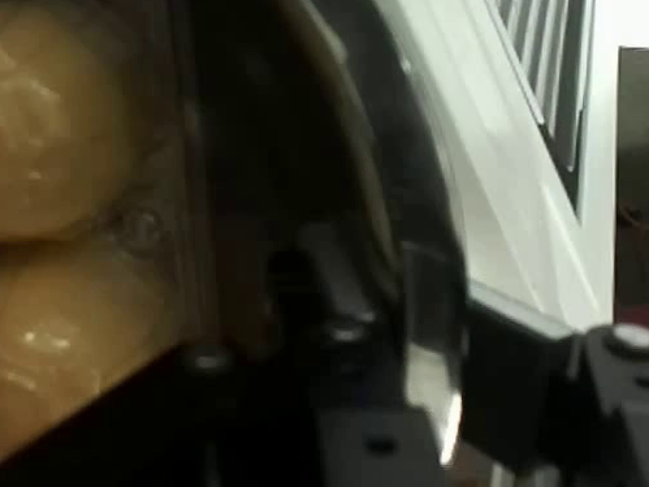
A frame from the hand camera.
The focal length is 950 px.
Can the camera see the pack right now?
Yes
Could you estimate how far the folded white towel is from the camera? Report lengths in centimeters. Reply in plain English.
This photo doesn't show any folded white towel.
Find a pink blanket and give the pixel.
I can't answer that: there isn't a pink blanket in the photo.
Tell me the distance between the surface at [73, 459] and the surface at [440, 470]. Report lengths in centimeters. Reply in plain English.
Best guess: 3.8 centimetres.
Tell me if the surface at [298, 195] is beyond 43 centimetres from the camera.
No
